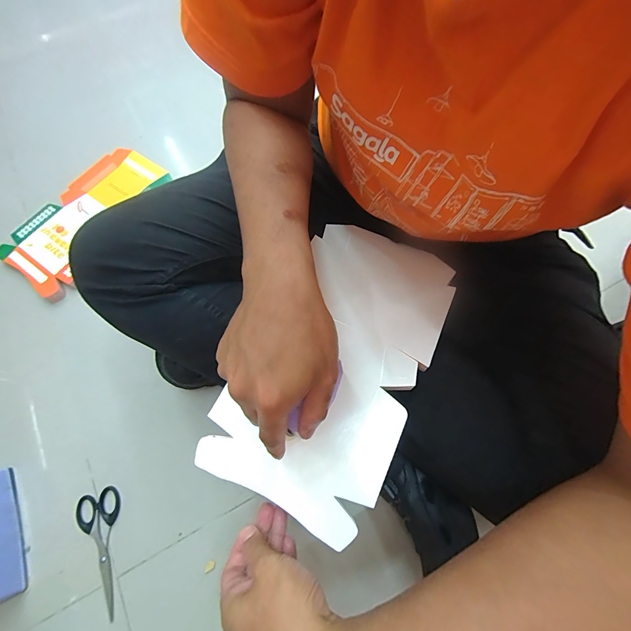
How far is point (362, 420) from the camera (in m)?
0.328
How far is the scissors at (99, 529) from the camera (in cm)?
43.2
